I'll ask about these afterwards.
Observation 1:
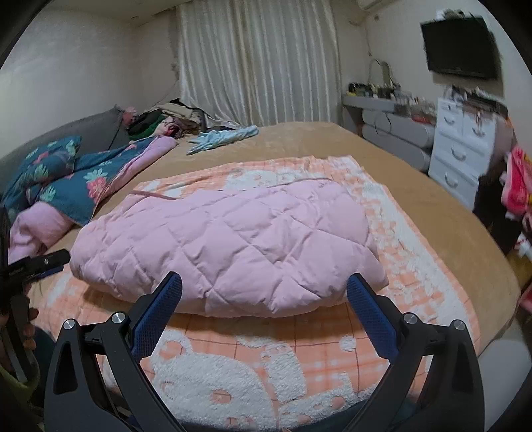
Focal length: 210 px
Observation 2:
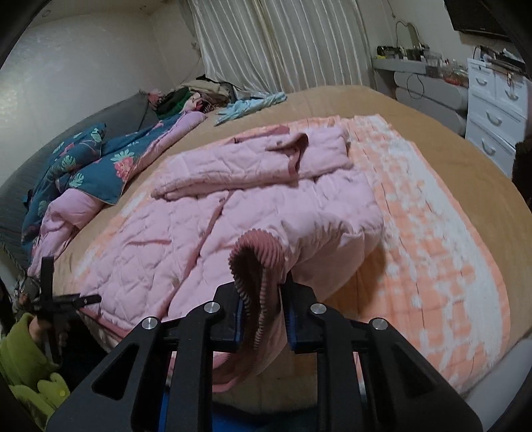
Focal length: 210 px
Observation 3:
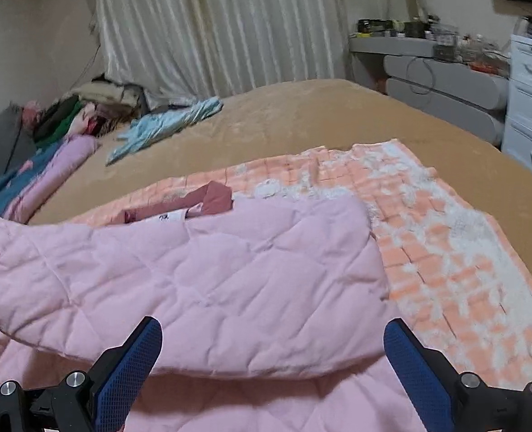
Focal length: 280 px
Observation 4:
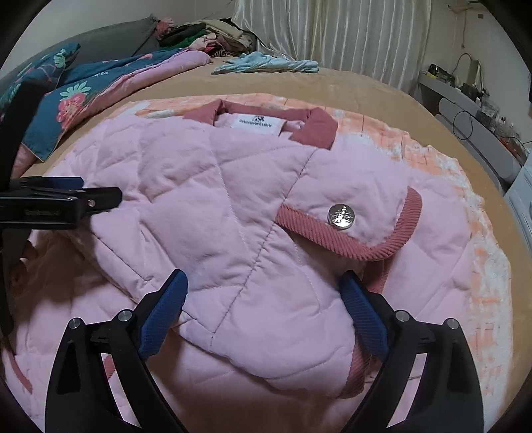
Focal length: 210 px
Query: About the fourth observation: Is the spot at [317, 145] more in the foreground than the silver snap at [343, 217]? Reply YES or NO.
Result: NO
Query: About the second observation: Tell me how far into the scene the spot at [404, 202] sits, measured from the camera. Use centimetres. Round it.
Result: ~28 cm
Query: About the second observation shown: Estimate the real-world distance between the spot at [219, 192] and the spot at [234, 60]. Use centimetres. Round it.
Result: ~270 cm
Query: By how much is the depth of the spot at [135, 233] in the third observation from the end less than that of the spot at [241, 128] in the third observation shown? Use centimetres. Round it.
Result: 42 cm
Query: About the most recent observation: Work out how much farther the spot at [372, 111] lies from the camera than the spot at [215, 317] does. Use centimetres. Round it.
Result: ~35 cm
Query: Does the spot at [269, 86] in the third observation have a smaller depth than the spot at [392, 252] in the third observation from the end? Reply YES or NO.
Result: NO
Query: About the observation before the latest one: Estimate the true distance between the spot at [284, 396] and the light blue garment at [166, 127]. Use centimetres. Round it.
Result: ~101 cm
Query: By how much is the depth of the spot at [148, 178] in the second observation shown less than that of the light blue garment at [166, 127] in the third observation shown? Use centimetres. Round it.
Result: 16 cm
